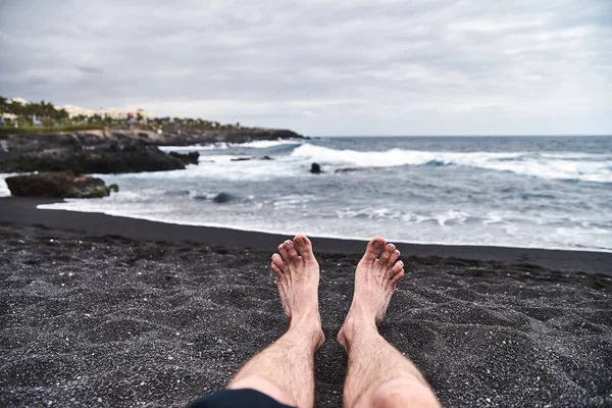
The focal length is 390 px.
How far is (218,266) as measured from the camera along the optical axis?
139 inches

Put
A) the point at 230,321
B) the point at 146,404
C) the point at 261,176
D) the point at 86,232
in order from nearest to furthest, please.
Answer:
the point at 146,404 → the point at 230,321 → the point at 86,232 → the point at 261,176

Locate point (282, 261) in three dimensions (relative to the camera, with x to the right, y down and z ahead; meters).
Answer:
(-0.15, 0.37, 2.49)

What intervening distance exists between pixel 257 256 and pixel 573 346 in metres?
2.88

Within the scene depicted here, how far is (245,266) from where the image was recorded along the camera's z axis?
361 centimetres

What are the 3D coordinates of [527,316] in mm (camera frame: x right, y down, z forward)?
(1307, 664, 2299)

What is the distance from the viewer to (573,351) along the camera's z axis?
183cm

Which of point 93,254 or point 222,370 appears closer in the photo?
point 222,370

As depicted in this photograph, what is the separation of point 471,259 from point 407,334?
2.76m

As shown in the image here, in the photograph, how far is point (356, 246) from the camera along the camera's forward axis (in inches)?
199

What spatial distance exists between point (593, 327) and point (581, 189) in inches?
412

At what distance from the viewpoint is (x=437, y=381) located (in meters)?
1.63

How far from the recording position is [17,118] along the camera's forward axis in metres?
41.8

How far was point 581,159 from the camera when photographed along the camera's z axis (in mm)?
21516

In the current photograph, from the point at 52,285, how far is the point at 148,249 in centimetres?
152

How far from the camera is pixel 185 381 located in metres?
1.59

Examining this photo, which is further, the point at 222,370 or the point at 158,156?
the point at 158,156

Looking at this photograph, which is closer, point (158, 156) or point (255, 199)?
point (255, 199)

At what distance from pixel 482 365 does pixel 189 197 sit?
8603mm

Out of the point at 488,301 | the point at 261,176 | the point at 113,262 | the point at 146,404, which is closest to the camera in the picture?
the point at 146,404

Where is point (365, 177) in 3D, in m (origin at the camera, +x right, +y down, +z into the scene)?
(2.26, -0.98, 14.75)

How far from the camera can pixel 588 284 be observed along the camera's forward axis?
348cm

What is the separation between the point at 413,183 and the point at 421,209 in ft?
16.4
